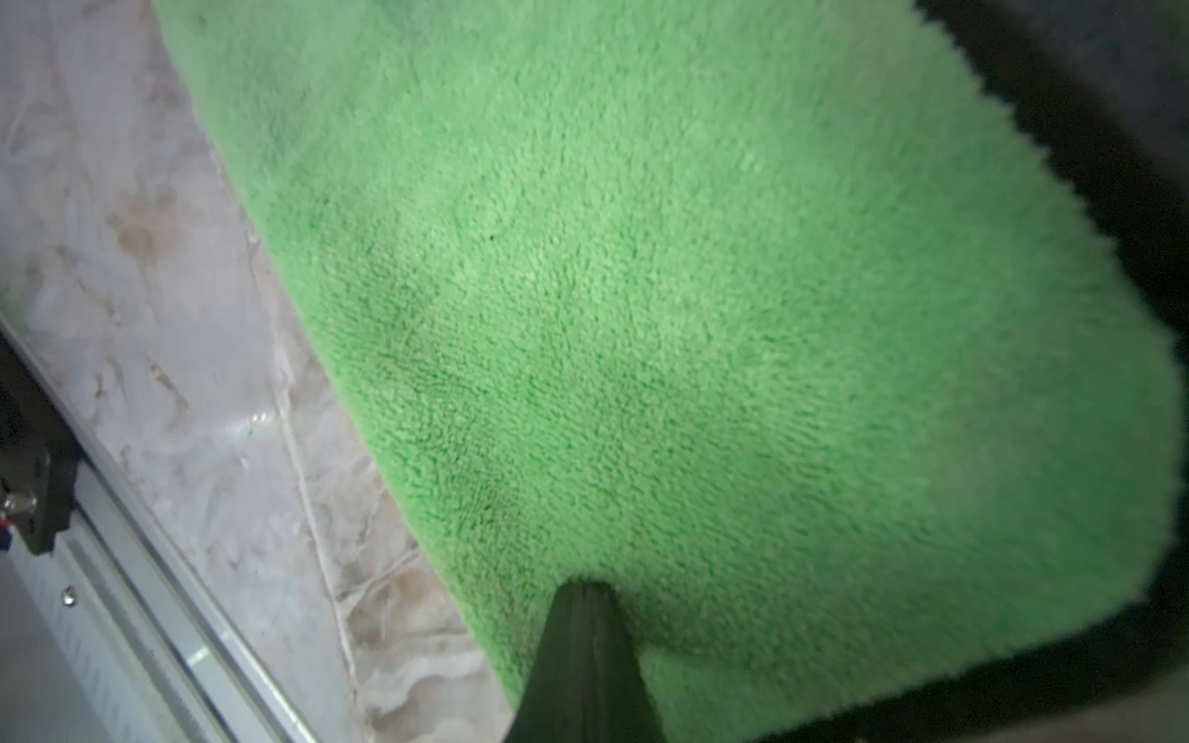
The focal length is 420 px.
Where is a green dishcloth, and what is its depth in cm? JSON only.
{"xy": [740, 344], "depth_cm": 7.9}
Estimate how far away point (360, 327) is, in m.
0.115
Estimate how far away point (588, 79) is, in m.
0.085
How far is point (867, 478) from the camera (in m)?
0.075
